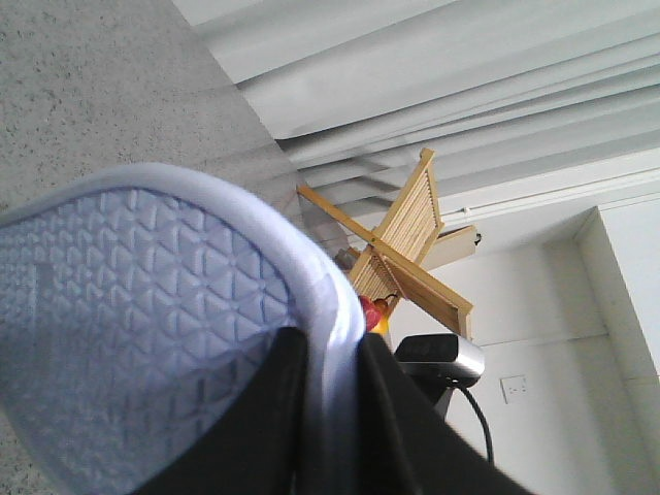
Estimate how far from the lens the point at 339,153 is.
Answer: 104.3cm
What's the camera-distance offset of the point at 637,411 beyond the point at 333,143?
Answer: 63.0cm
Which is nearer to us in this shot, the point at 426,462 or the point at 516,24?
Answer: the point at 426,462
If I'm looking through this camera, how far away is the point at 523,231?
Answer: 166.9cm
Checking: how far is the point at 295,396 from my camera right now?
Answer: 8.8cm
